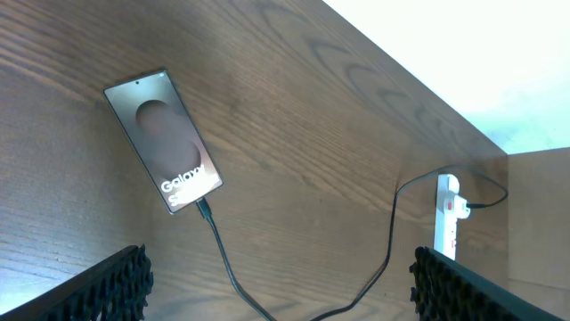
### Is the phone to the left or right of the white adapter in the image?
left

### width of the phone more than 5.6 cm? True or false?
true

### Which direction on screen, down or up, brings the phone to the white adapter?
down

### Is the white adapter farther from the camera or closer to it than the phone?
farther

